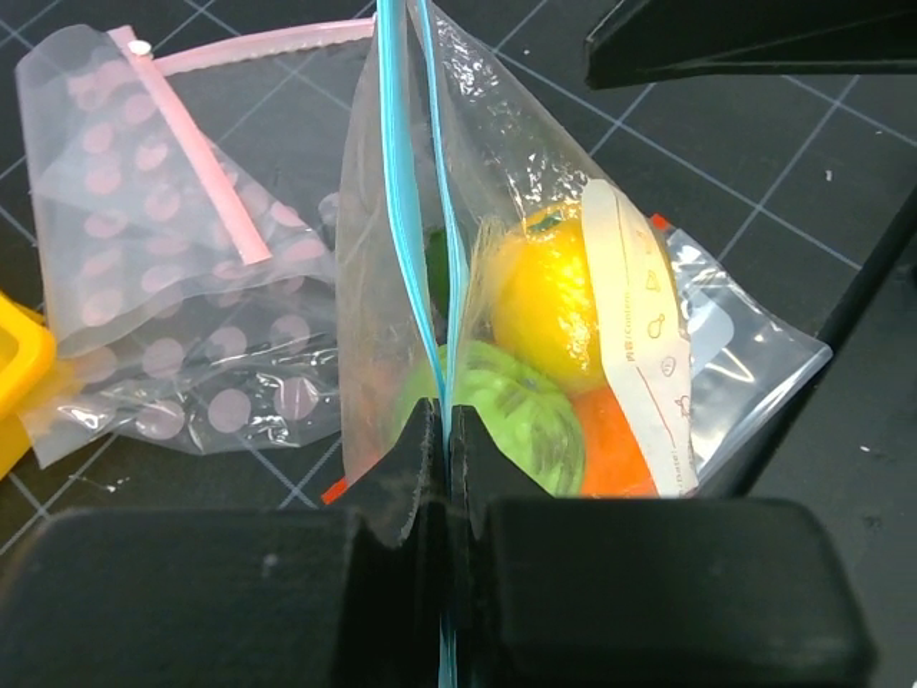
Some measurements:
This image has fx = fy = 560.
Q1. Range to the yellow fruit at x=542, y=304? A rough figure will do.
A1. The distance from the camera to the yellow fruit at x=542, y=304 is 20 cm.

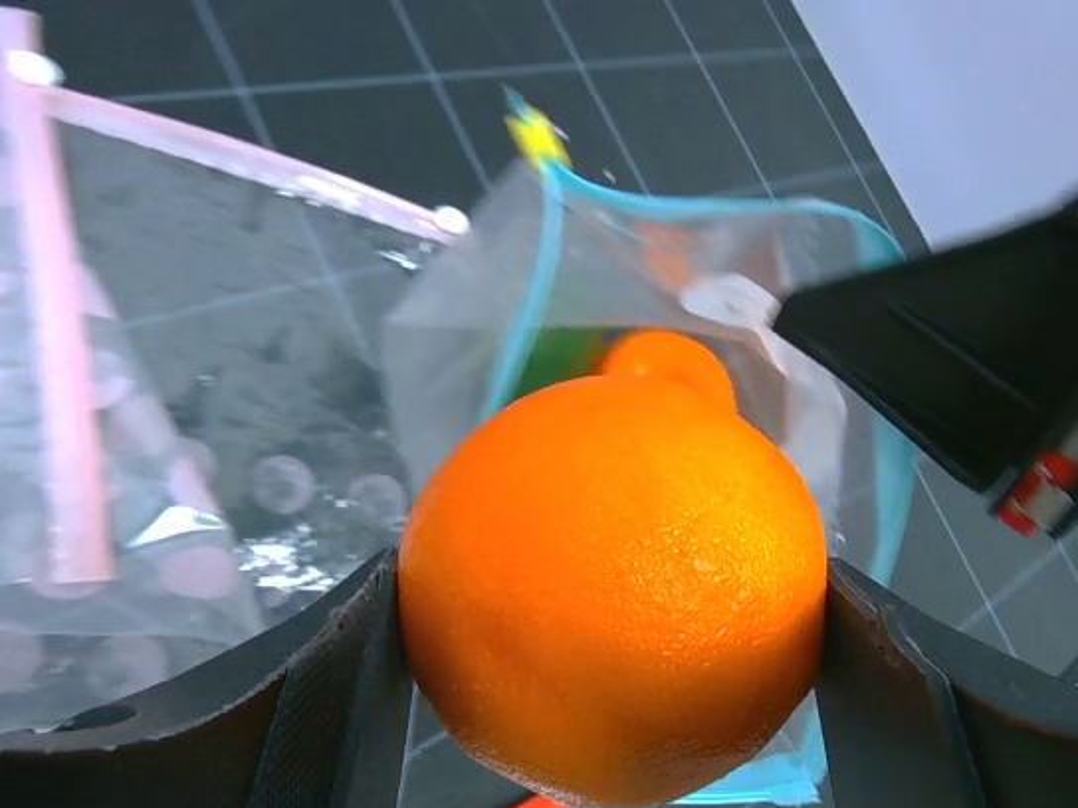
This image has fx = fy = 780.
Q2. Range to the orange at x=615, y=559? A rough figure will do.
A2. The distance from the camera to the orange at x=615, y=559 is 11 cm.

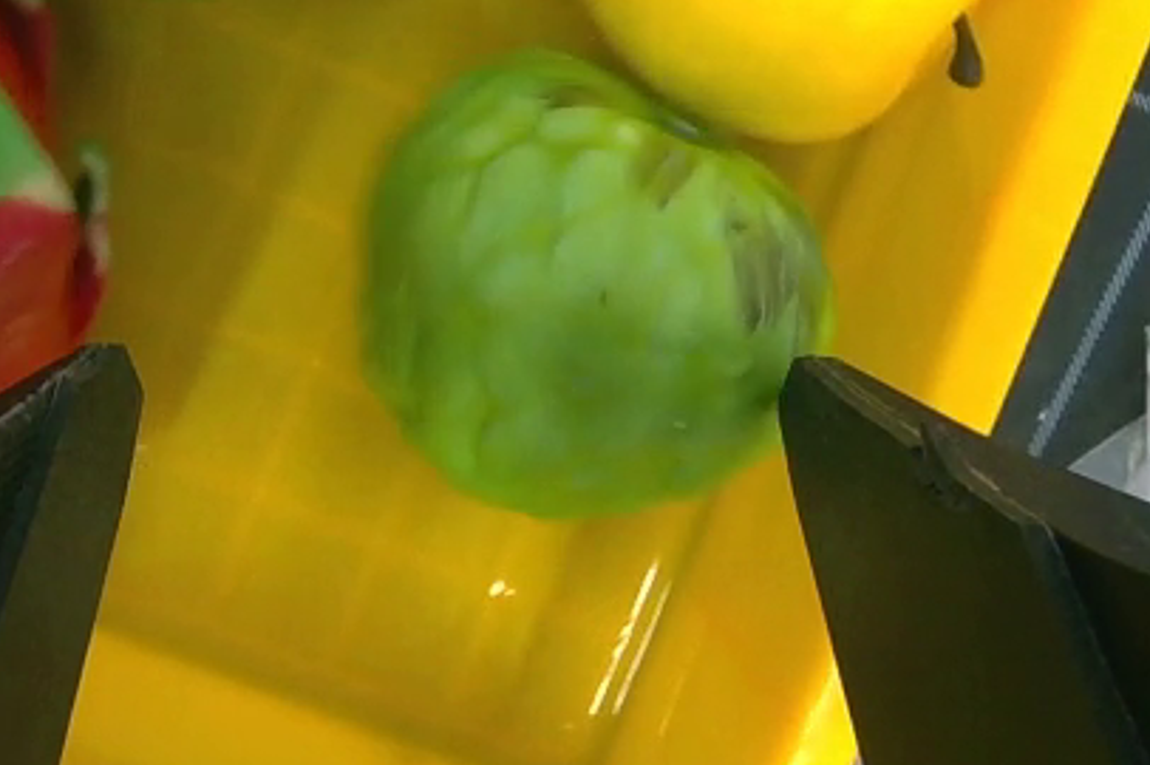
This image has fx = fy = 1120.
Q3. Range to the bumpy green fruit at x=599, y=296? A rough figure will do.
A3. The distance from the camera to the bumpy green fruit at x=599, y=296 is 15 cm.

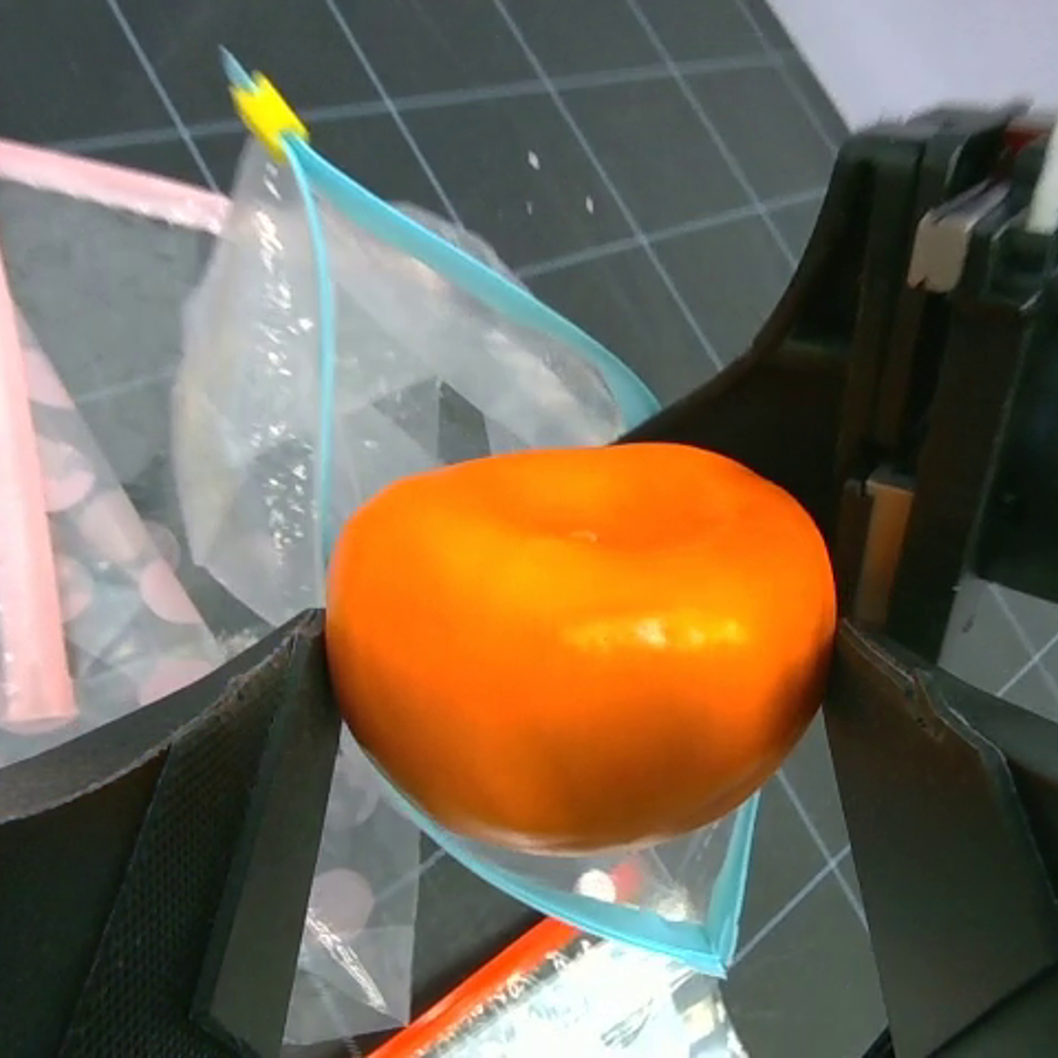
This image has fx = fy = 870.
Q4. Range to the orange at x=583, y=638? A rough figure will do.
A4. The distance from the camera to the orange at x=583, y=638 is 11 cm.

